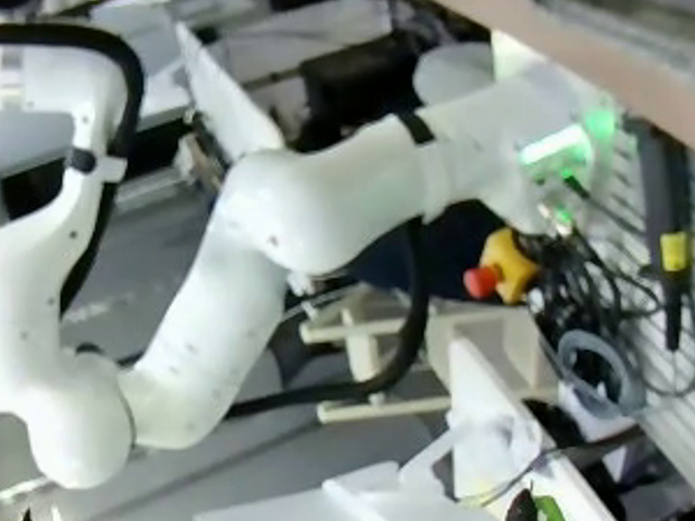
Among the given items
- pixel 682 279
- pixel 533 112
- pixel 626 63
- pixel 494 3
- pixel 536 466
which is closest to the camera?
pixel 626 63

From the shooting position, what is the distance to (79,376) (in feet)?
2.81

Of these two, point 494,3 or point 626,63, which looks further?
point 494,3

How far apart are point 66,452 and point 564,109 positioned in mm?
659

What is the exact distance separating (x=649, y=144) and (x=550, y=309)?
1.297 feet

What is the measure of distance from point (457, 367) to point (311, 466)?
8.351 ft

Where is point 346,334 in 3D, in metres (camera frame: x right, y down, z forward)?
(-0.002, 0.226, 2.602)

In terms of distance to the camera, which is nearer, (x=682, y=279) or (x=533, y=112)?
(x=682, y=279)

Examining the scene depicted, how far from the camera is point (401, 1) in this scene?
290.8 cm

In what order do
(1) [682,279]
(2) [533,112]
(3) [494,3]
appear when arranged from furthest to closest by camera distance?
(2) [533,112] > (1) [682,279] > (3) [494,3]

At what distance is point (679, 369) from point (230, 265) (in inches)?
20.27

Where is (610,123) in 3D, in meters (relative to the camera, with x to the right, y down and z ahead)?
(0.283, -0.146, 0.874)

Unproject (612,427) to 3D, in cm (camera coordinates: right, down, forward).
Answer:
(41.9, 25.2, 126.8)

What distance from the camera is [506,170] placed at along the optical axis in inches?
36.54

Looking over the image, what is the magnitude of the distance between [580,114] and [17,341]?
0.65 metres

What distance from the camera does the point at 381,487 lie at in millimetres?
1279

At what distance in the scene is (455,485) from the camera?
1343 mm

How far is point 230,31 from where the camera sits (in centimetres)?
292.3

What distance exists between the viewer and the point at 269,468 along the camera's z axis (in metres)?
3.70

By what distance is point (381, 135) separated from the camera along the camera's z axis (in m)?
0.90

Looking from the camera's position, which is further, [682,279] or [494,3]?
[682,279]

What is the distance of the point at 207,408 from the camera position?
902 mm

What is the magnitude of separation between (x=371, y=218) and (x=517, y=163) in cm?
18.4
